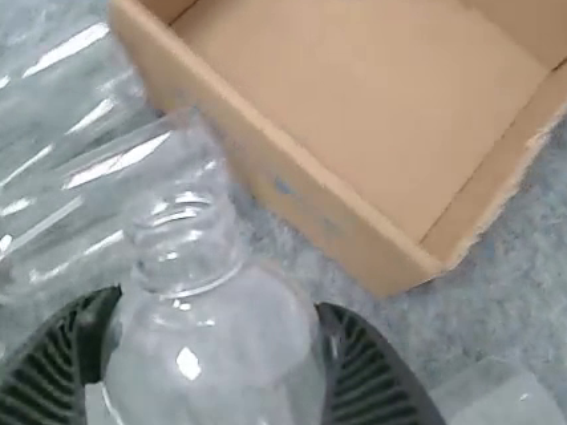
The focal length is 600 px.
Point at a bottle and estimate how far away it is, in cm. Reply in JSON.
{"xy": [213, 353], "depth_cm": 11.7}
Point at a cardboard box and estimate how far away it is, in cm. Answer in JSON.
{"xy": [384, 118], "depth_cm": 28.2}
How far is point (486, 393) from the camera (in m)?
0.239
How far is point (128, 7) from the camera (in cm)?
22.1
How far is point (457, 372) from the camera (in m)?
0.244
